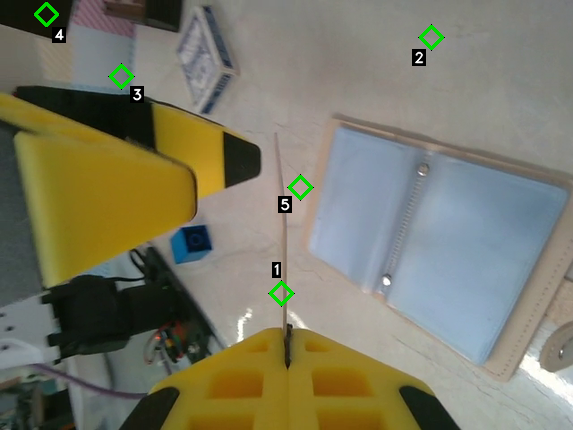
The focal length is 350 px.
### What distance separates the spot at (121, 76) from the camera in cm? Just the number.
59.9

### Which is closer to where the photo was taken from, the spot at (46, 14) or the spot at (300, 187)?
spot at (46, 14)

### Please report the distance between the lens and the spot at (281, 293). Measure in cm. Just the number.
31.2

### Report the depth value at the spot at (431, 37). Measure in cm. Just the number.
19.2

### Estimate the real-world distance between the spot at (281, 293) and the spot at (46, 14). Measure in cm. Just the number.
24.7

